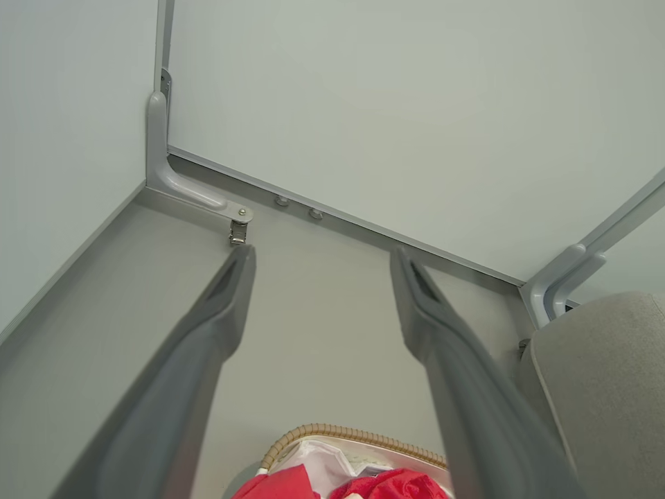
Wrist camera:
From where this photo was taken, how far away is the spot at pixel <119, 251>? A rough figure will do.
593 millimeters

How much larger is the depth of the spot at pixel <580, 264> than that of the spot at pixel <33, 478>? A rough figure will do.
480 millimeters

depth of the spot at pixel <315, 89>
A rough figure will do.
606 millimeters

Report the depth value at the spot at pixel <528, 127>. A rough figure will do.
628 millimeters

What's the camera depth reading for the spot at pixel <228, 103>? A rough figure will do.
634 millimeters

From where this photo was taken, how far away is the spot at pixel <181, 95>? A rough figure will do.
629 millimeters

